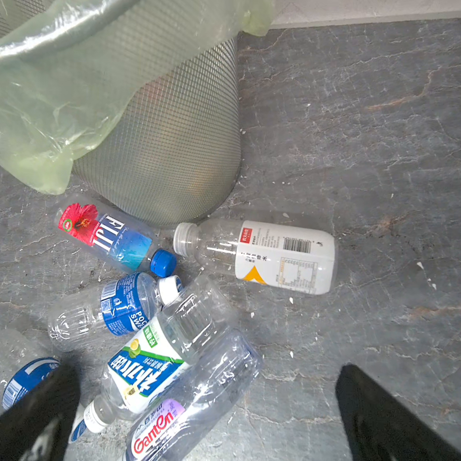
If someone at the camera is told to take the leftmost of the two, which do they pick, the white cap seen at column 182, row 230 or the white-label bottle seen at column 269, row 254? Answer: The white cap
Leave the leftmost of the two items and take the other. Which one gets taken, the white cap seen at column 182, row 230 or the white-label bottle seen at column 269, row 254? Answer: The white-label bottle
